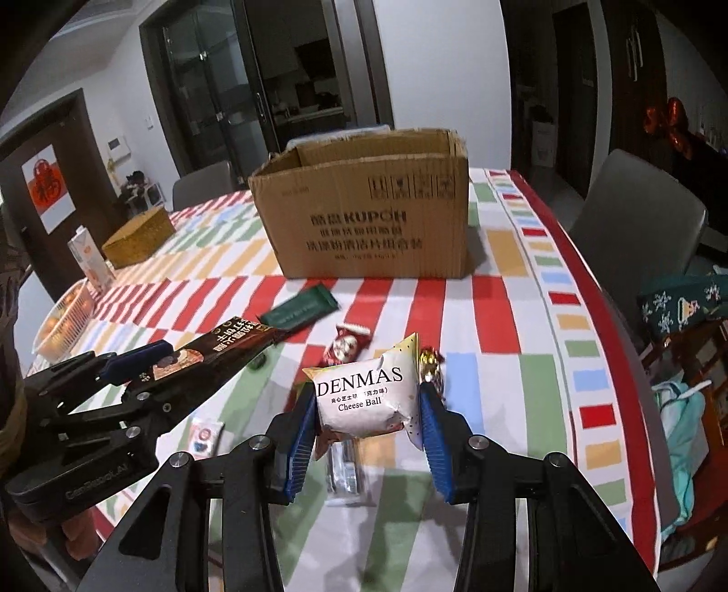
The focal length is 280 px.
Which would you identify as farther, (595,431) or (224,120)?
(224,120)

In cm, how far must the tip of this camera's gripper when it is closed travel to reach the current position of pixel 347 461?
8.8

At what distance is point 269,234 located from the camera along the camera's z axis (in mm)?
313

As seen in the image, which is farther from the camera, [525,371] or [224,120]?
[224,120]

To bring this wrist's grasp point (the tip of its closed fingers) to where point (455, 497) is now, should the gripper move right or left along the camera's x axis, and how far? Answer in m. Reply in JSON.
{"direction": "right", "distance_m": 0.022}

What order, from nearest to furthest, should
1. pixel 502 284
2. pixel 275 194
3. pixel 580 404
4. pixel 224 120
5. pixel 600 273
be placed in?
pixel 580 404
pixel 275 194
pixel 502 284
pixel 600 273
pixel 224 120

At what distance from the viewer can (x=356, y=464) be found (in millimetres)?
184

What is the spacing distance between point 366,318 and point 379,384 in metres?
0.19

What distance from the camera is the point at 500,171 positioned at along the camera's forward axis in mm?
569

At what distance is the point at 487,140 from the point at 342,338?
53.64 inches

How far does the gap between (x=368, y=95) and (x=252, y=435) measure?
5.164 ft

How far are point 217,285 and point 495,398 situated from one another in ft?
1.34

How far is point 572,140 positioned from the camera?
1.96m

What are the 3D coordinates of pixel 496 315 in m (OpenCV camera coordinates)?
(0.133, 0.002, 0.270)

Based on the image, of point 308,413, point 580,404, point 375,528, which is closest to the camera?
point 308,413

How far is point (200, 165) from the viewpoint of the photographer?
1.59 metres

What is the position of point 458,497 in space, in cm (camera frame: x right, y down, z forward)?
(2.4, 4.9, 6.1)

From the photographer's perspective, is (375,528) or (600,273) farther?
(600,273)

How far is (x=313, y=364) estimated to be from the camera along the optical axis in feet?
0.87

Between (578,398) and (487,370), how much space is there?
3.66 inches

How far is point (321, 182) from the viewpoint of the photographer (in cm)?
25.0

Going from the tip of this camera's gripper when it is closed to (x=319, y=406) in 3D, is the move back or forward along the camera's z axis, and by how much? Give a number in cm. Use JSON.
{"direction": "back", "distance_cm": 2.2}

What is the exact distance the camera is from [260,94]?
1.16 meters

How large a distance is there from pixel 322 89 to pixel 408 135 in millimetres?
3631

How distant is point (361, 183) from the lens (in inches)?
9.67

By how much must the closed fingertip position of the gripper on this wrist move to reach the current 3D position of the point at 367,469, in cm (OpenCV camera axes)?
(-0.2, 8.0, 5.8)

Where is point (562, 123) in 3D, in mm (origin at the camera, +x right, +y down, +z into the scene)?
(2204, -2159, 2039)
